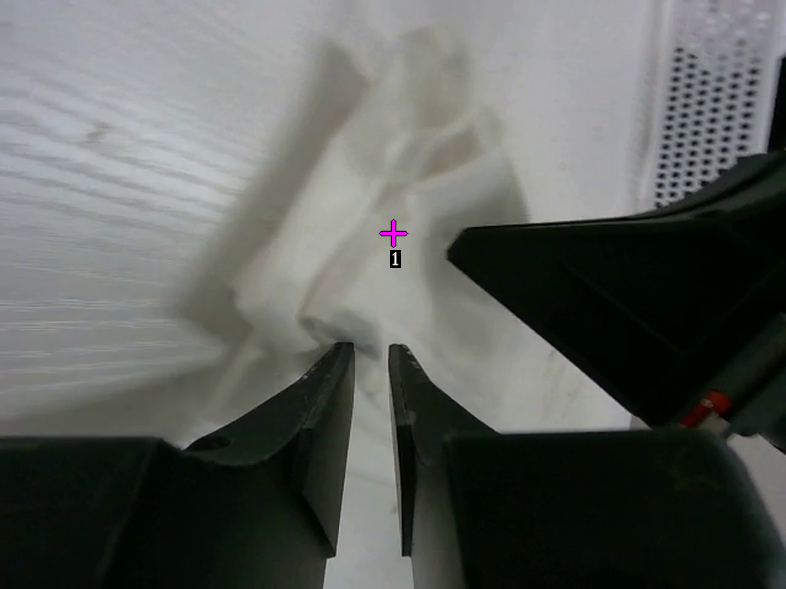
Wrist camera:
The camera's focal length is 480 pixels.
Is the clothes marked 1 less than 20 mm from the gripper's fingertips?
no
